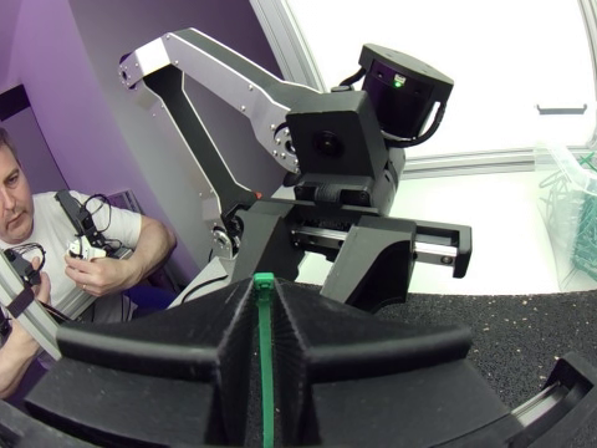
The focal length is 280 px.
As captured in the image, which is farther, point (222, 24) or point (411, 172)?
point (222, 24)

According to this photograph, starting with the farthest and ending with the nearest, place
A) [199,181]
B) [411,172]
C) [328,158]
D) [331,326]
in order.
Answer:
[411,172] → [199,181] → [328,158] → [331,326]

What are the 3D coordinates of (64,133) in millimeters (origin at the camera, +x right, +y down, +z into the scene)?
(-1548, -593, 1333)

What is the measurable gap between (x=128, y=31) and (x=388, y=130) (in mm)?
1562

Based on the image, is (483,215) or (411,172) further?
(411,172)

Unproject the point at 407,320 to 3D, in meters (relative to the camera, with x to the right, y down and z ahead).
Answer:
(0.135, 0.118, 0.315)

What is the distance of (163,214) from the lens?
130.9cm

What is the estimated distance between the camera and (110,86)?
3.284 ft

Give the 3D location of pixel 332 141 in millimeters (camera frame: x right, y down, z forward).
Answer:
(19, -44, 145)

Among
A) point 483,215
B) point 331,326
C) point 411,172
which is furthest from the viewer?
point 411,172

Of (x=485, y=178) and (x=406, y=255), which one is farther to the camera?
(x=485, y=178)

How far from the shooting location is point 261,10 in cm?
50.8

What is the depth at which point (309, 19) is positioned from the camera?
516 millimetres

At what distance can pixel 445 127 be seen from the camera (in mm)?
546

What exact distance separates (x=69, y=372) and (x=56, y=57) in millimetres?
1884

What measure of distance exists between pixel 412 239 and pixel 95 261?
1.852ft

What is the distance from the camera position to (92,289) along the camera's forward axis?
452 mm

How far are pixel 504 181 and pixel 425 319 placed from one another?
380 millimetres

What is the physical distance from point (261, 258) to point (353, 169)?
0.233 ft

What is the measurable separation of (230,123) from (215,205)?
1.374 meters

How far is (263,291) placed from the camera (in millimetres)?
107

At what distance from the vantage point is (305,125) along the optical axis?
14.5 centimetres

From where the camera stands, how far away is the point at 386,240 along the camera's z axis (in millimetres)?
126
